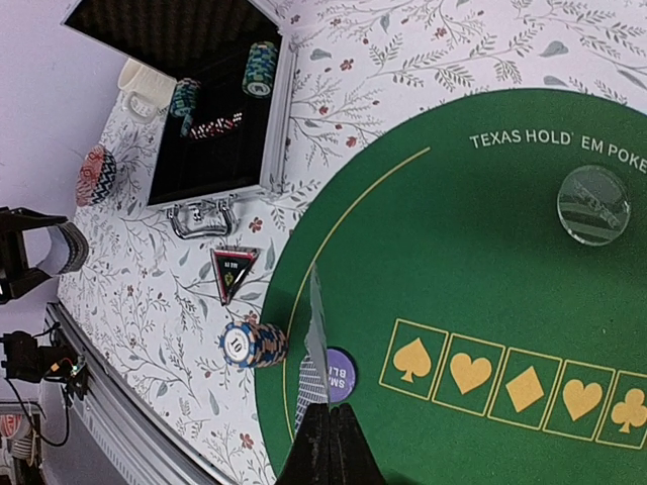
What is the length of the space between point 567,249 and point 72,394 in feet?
2.655

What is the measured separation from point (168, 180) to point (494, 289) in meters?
0.398

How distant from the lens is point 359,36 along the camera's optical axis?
1.125 feet

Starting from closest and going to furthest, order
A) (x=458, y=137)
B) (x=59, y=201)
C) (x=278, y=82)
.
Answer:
(x=458, y=137) → (x=278, y=82) → (x=59, y=201)

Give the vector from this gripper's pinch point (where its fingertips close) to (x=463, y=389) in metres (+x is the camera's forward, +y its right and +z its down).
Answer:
(0.132, 0.101, 0.058)

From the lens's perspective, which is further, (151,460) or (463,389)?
(151,460)

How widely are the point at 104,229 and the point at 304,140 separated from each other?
430mm

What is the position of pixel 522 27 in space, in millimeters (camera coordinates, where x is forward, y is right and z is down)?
(253, 192, -207)

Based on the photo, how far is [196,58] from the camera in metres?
0.414

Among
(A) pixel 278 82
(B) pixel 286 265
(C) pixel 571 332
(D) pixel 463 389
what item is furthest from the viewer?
(A) pixel 278 82

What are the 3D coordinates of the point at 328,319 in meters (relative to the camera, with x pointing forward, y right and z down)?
(0.291, 0.002, 0.068)

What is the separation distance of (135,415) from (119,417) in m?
0.054

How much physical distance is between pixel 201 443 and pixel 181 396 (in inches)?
2.44

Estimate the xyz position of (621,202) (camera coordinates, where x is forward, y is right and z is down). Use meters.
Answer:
(0.187, 0.217, -0.028)

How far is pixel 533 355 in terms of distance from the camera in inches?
8.13

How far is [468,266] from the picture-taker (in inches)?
9.61

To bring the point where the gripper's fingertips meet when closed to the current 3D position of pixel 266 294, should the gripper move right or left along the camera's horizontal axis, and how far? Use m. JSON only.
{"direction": "left", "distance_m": 0.058}

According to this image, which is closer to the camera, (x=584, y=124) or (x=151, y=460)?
(x=584, y=124)

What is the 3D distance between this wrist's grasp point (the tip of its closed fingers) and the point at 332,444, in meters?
0.022

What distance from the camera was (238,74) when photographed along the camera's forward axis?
411mm

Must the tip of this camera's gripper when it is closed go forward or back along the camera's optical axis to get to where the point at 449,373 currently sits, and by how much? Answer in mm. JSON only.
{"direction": "forward", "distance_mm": 140}

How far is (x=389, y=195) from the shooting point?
0.287 metres

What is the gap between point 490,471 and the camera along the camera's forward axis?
0.199 metres

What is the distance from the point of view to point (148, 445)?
38.1cm

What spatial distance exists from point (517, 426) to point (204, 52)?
1.770 feet

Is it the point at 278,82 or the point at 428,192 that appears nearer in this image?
the point at 428,192

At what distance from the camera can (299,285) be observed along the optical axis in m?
0.311
